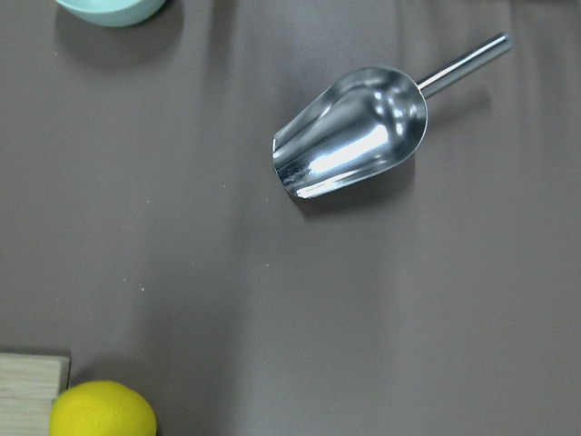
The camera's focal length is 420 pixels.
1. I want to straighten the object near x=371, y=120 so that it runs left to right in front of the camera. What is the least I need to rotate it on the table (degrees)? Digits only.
25
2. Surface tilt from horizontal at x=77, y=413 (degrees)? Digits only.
22
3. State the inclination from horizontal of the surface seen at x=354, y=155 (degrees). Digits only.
3
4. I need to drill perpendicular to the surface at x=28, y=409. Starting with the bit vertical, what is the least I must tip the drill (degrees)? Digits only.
1
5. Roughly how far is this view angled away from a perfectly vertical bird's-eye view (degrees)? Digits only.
10
